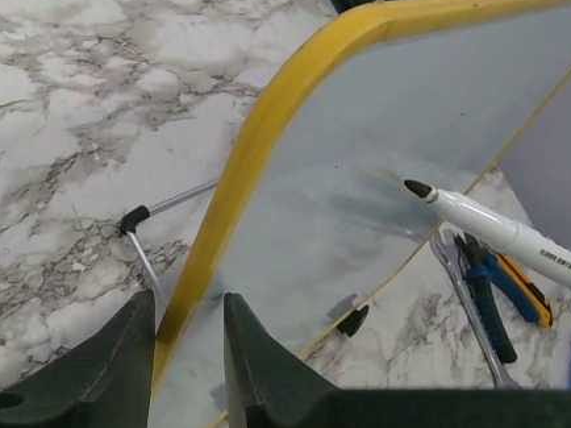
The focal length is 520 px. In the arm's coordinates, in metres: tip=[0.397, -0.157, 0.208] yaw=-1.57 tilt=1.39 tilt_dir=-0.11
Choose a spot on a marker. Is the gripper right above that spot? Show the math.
Marker: pixel (504, 233)
Spot straight below the gripper: (188, 304)
Error right in the image: about 0.062 m
Error up in the image: about 0.013 m
Image right, in the arm's axes = (cos(yaw), sin(yaw)) = (cos(-1.57), sin(-1.57)) = (0.001, -1.000)
Image up, in the arm's axes = (-sin(yaw), cos(yaw)) = (1.000, 0.001)
Move = error right * image right + error up * image up = 0.062 * (0.001, -1.000) + 0.013 * (1.000, 0.001) = (0.013, -0.062) m
Goal = tip + move = (0.397, -0.157) + (0.013, -0.062) = (0.410, -0.219) m
Length of the move = sqrt(0.013^2 + (-0.062)^2) = 0.063 m
Lined up (within 0.02 m)? 0.063 >= 0.02, so no
